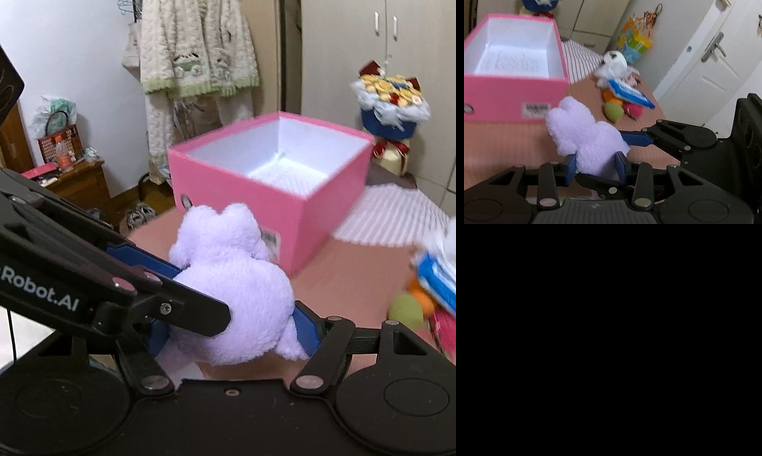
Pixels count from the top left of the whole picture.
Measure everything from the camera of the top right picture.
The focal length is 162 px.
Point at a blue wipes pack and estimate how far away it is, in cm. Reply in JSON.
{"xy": [629, 93], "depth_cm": 36.6}
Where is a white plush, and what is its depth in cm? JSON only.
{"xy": [614, 64], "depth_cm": 40.8}
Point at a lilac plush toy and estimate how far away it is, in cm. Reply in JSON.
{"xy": [584, 136], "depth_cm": 14.9}
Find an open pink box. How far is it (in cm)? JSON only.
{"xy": [506, 92], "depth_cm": 21.2}
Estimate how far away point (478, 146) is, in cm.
21.8
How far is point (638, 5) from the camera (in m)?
0.920
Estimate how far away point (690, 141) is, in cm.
16.1
